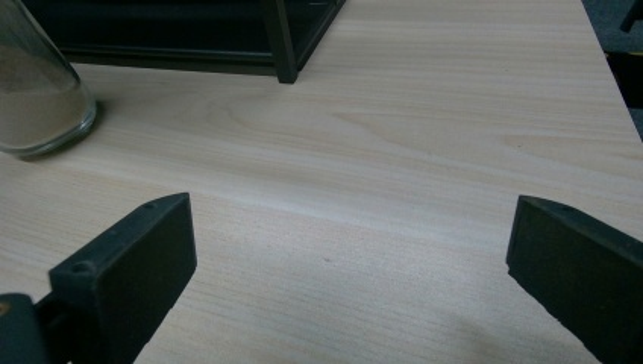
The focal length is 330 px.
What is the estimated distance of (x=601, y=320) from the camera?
71 millimetres

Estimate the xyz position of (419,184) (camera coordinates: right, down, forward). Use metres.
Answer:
(0.060, 0.002, 0.203)

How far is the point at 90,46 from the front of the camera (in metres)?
0.344

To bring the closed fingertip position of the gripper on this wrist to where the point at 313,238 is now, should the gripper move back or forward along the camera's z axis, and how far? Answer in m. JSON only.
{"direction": "forward", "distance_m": 0.073}

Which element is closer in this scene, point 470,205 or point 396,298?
point 396,298

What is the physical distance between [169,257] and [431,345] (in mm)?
119

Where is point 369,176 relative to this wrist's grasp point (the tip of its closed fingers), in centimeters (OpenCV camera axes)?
(2.2, -1.0, 9.9)

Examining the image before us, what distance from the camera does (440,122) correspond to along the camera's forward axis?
0.237 meters

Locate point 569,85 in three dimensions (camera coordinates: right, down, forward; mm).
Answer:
(188, -73, 247)

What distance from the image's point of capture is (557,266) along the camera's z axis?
80 mm

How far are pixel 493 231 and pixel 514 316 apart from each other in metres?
0.045

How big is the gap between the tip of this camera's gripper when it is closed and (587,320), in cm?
6.9

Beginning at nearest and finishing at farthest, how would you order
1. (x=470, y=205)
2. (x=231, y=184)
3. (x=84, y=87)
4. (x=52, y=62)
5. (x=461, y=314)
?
(x=461, y=314), (x=470, y=205), (x=231, y=184), (x=52, y=62), (x=84, y=87)

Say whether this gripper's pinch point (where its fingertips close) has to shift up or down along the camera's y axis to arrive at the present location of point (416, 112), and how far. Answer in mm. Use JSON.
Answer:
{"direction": "up", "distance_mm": 58}

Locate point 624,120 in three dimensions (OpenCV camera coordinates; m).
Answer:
(0.202, -0.041, 0.219)

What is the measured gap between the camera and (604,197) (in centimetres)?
18.3

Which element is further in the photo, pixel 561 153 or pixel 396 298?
pixel 561 153

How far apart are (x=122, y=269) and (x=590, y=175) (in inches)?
9.37

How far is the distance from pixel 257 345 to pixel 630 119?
10.70 inches

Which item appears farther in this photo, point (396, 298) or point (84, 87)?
point (84, 87)

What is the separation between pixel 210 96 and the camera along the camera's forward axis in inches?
11.44

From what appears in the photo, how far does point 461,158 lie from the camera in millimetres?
213

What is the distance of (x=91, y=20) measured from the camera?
38.6 centimetres

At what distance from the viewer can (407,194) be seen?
0.199 meters

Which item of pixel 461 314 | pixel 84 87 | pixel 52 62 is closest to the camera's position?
pixel 461 314

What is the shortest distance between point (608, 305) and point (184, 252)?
0.099 meters

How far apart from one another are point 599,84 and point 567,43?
0.062 m
